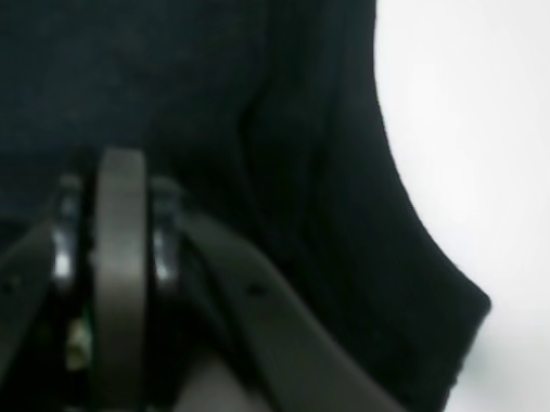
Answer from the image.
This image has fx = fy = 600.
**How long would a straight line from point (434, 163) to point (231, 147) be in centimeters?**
Approximately 6.0 cm.

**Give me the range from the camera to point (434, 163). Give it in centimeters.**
Approximately 19.2 cm.

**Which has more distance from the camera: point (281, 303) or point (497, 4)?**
Point (497, 4).

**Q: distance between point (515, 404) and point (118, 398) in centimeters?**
Approximately 13.6 cm.

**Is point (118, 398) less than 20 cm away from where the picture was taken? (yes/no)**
Yes.

